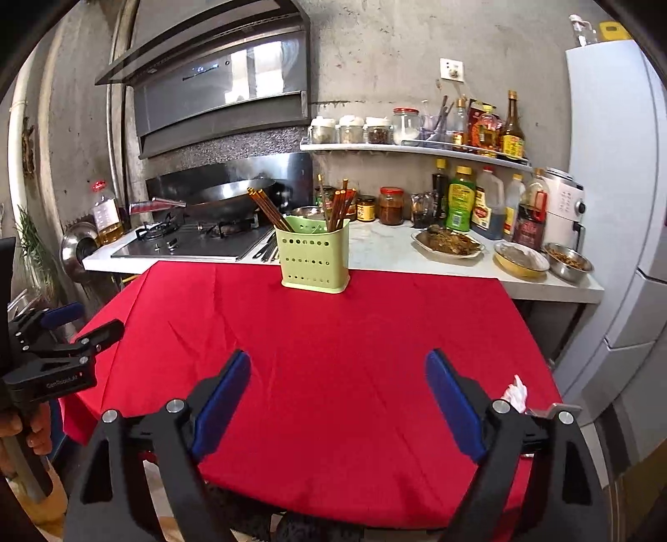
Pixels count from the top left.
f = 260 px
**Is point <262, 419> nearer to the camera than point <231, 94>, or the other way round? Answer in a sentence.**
Looking at point <231, 94> and point <262, 419>, the camera sits closer to point <262, 419>.

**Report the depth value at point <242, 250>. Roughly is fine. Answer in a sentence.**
From the viewpoint of this photo, point <242, 250> is 72 cm away.

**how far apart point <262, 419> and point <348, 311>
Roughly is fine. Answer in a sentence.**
Point <262, 419> and point <348, 311> sit about 26 cm from each other.

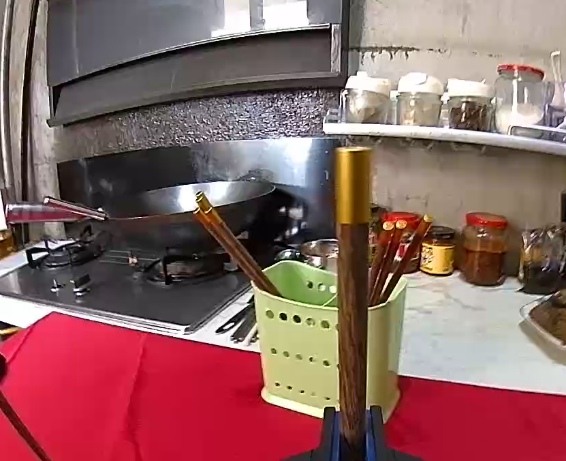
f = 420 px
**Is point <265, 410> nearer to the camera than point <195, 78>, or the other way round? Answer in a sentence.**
Looking at point <195, 78> and point <265, 410>, the camera sits closer to point <265, 410>.

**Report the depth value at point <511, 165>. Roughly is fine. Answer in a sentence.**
From the viewpoint of this photo, point <511, 165> is 74 cm away.

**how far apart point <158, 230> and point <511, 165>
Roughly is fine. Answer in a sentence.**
Point <158, 230> and point <511, 165> sit about 67 cm from each other.

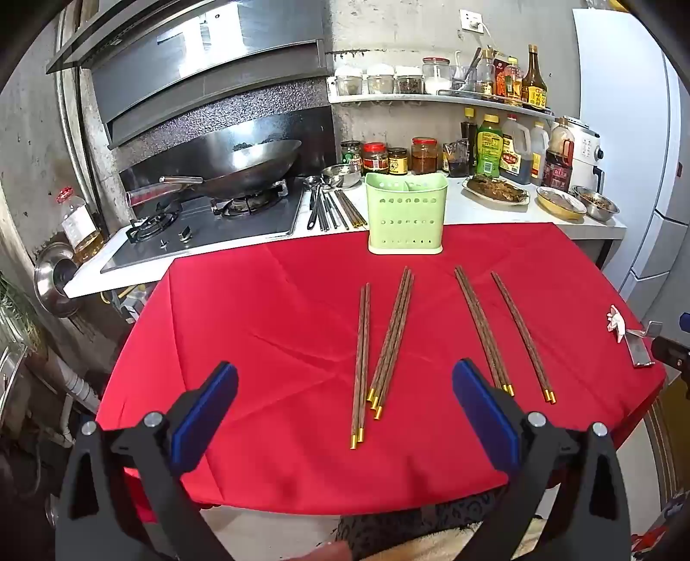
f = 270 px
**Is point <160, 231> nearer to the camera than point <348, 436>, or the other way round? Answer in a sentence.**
Looking at point <348, 436> and point <160, 231>, the camera sits closer to point <348, 436>.

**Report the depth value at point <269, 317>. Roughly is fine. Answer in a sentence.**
From the viewpoint of this photo, point <269, 317> is 40 cm away.

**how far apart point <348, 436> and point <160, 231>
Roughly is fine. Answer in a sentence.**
Point <348, 436> and point <160, 231> sit about 85 cm from each other.

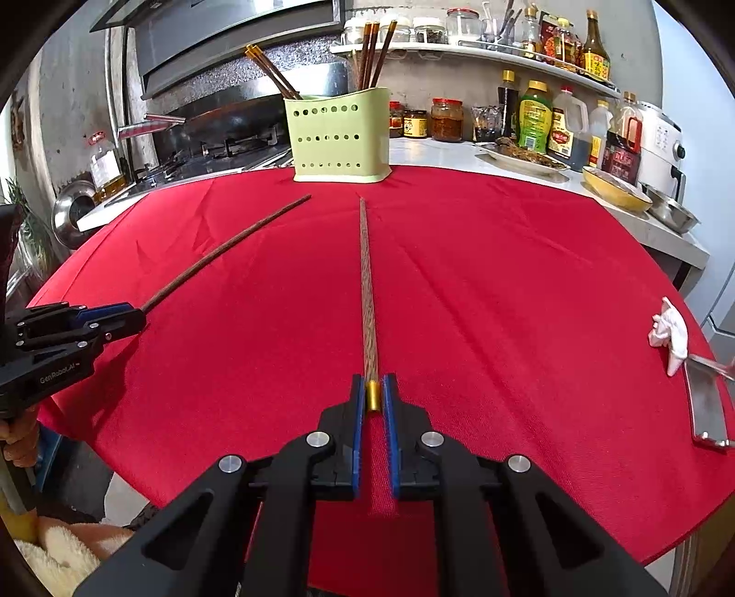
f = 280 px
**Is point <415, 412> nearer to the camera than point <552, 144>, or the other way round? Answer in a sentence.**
Looking at point <552, 144> and point <415, 412>, the camera sits closer to point <415, 412>.

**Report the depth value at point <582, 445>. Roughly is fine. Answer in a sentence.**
From the viewpoint of this photo, point <582, 445> is 10 cm away.

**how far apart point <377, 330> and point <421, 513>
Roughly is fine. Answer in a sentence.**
Point <377, 330> and point <421, 513> sit about 10 cm from each other.

